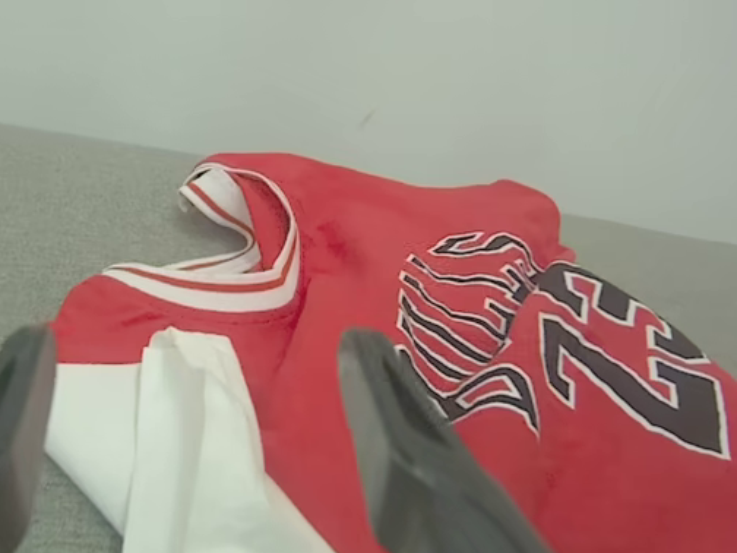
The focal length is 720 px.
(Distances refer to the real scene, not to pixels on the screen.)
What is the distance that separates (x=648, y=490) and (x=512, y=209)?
18.0cm

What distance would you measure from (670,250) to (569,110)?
24.9cm

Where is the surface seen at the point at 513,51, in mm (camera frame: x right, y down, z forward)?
(127, -205, 716)

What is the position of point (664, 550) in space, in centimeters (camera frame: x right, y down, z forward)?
(9.3, 9.0, 26.4)

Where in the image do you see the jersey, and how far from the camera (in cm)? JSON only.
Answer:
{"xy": [552, 476], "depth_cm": 27.3}

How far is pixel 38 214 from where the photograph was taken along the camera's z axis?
32.7cm

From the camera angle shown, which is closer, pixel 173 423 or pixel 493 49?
pixel 173 423

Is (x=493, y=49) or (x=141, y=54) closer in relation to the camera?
(x=141, y=54)

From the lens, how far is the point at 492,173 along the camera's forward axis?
775mm

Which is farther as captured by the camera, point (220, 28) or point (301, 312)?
point (220, 28)

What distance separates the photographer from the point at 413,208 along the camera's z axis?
40.2 centimetres

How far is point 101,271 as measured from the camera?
299mm

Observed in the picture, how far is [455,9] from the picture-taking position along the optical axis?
0.678m

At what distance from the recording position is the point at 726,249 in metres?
0.610

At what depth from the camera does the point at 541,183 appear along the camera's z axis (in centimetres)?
79.7

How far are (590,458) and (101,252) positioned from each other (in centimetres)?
21.1

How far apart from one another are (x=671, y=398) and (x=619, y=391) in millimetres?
21

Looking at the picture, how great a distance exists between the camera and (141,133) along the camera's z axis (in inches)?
25.12
